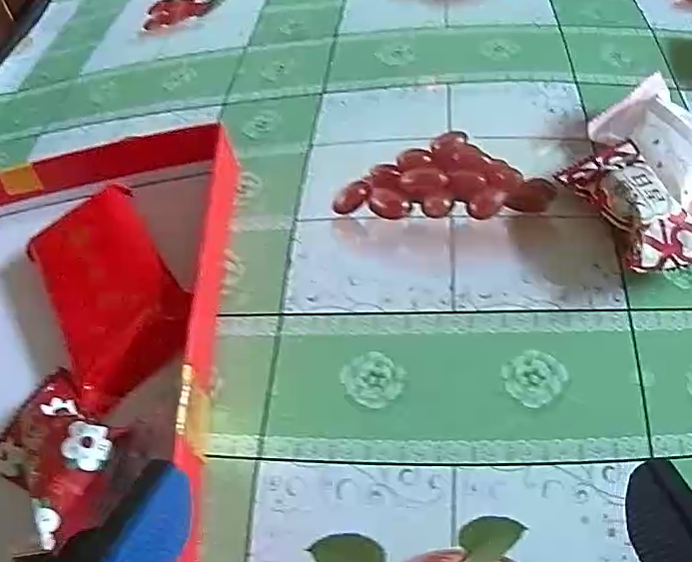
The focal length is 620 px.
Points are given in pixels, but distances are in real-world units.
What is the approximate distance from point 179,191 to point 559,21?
0.802 feet

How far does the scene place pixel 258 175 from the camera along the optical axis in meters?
0.294

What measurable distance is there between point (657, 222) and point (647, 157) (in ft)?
0.156

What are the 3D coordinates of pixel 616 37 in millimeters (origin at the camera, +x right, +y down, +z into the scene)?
(157, -147, 320)

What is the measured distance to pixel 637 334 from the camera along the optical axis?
0.693ft

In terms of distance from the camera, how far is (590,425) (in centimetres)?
19.5

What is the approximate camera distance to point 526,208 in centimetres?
25.4

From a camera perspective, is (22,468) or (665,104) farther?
(665,104)

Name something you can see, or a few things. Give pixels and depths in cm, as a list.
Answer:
- pink-white packet [671,137]: 24.4 cm
- fruit-print tablecloth [493,385]: 21.1 cm
- red-and-white patterned packet [642,205]: 21.7 cm

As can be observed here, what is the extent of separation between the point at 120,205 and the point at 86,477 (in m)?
0.133

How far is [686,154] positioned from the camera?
24.0 cm

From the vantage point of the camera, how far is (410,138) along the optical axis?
0.290 m

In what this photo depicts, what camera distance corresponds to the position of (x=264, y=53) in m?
0.363

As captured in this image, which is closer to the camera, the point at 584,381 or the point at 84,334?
the point at 584,381

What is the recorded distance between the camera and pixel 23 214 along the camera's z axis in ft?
0.998

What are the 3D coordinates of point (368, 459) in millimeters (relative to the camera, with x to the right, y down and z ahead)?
(7, 61, 203)

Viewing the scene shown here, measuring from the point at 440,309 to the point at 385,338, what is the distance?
24 millimetres

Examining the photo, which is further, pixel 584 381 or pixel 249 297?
pixel 249 297
